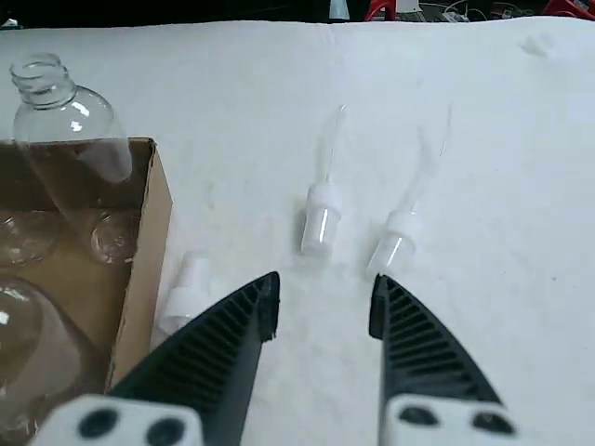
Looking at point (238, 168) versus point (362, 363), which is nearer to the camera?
point (362, 363)

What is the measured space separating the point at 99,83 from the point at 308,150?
19.2 centimetres

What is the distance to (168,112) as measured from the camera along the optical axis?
0.330 m

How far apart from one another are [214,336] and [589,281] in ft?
0.755

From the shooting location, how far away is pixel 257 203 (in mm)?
272

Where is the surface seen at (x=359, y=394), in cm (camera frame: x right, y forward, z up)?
(3.2, 20.0, -8.4)

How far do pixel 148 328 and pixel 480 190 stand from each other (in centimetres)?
21.8

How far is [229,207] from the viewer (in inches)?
10.62

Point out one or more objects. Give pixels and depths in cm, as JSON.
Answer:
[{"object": "box wall", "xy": [150, 243], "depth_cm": 21.3}]

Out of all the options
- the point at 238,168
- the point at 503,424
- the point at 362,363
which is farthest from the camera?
the point at 238,168

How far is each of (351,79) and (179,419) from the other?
32.5 centimetres

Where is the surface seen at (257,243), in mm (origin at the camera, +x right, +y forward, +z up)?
(-21, 253, -16)

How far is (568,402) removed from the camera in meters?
0.198

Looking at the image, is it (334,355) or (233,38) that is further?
(233,38)

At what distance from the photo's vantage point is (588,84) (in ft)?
1.154

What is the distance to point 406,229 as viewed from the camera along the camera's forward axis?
10.07 inches

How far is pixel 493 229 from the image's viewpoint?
0.849ft

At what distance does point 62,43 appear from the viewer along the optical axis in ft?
1.281
